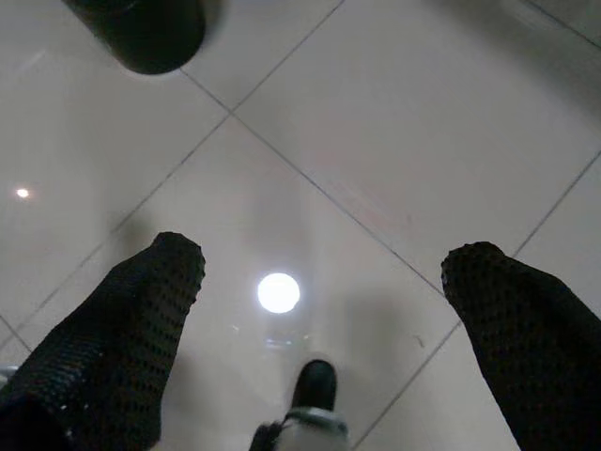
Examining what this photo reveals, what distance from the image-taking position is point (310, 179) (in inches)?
25.95

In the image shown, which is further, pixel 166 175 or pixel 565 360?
pixel 166 175

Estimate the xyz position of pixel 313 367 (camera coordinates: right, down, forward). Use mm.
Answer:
(23, 228, 588)

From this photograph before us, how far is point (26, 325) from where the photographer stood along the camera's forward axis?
63.8 centimetres

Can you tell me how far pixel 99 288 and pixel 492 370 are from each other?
0.086 m

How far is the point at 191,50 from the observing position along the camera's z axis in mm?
711

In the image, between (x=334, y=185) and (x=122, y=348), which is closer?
(x=122, y=348)

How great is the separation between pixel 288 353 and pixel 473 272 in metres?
0.559

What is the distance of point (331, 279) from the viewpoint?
0.624 m

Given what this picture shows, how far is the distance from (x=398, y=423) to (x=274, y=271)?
0.303 meters

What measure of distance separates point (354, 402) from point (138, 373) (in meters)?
0.593

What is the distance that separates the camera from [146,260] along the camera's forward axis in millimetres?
81

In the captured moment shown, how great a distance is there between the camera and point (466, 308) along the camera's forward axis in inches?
3.44

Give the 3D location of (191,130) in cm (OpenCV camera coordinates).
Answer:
(-19.7, -16.7, 69.4)

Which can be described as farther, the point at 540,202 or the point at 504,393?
the point at 540,202

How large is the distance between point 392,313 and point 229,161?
381 mm

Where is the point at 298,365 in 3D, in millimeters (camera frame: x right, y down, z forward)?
(-1, 228, 602)

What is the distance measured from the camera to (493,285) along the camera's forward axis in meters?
0.080

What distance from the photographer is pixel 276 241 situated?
2.098 ft

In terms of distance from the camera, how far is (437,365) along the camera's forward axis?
0.593 meters
